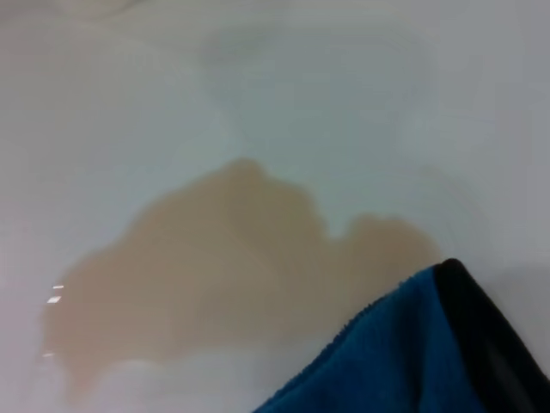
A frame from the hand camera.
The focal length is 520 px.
The surface at (260, 318) sits 20 cm from the camera.
Of the surface at (522, 126) and the surface at (124, 46), the lower depth value goes to the surface at (522, 126).
Taking depth into account, the surface at (124, 46) and the surface at (21, 37) are 5 cm apart.
The z-distance from the camera to the surface at (22, 146) is 23 cm.
The surface at (21, 37) is at a depth of 25 cm.
The estimated depth of the surface at (51, 167) from the camera is 23 cm.
distance from the surface at (260, 318) to the surface at (522, 126) is roughly 13 cm
